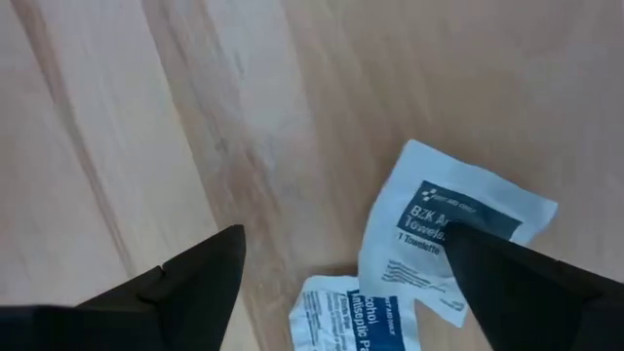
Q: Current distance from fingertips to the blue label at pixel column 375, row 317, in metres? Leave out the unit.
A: 0.03
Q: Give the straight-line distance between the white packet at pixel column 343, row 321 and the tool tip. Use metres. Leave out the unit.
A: 0.03
